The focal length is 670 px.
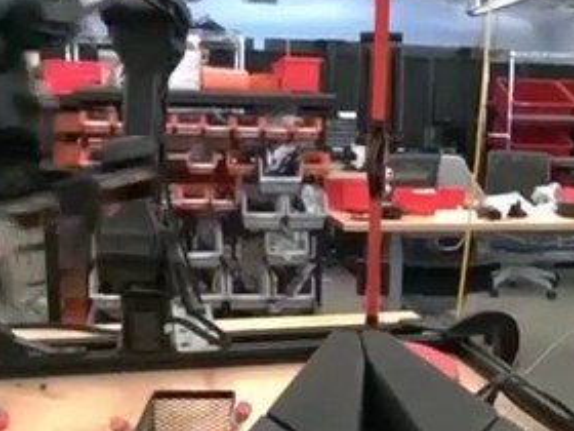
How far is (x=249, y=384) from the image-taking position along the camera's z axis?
68.4cm

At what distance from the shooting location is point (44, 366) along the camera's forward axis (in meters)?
0.696

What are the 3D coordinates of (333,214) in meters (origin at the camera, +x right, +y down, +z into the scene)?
(0.164, -0.002, 2.348)

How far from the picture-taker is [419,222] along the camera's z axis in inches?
93.16

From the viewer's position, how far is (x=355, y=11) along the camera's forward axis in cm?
515.1

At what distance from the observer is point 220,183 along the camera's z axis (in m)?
2.333

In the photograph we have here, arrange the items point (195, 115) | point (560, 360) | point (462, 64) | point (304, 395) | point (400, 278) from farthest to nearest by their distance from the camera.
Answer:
1. point (462, 64)
2. point (560, 360)
3. point (400, 278)
4. point (195, 115)
5. point (304, 395)

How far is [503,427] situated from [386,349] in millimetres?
27

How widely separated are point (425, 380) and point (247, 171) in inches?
88.09

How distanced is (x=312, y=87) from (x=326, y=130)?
158 mm

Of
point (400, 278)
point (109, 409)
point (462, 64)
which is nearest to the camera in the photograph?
point (109, 409)

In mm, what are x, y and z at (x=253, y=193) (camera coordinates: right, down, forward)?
(-117, -74, 2315)

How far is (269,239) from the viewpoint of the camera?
2336 millimetres

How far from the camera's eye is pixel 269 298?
235.8 centimetres

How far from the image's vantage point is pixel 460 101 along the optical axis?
4.557 meters

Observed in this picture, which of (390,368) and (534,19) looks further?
(534,19)

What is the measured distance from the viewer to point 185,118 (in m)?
2.244

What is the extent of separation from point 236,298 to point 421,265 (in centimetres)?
101.0

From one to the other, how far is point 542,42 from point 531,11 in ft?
0.842

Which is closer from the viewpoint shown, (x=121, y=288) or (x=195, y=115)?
(x=121, y=288)

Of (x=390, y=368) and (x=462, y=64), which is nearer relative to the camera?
(x=390, y=368)

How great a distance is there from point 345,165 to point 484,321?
1870mm

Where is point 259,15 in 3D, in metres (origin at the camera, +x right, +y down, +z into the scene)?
(-0.209, -1.519, 5.098)
